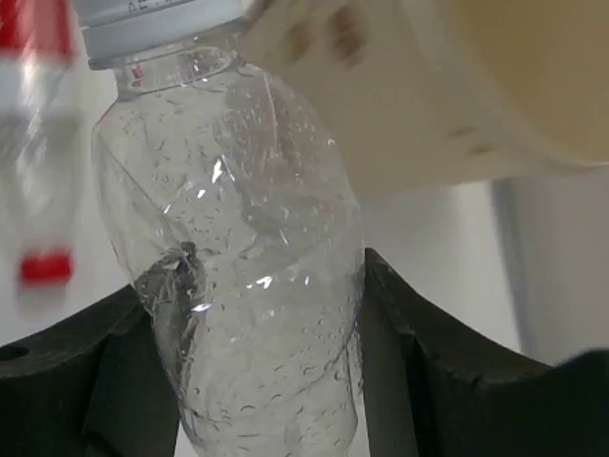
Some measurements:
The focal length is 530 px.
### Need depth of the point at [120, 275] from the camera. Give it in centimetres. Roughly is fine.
It's roughly 39 cm from the lens.

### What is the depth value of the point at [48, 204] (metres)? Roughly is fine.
The point at [48, 204] sits about 0.34 m away.

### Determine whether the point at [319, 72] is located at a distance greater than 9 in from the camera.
yes

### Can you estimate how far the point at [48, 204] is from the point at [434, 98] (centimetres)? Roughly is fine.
25 cm or so.

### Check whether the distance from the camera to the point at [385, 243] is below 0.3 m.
no

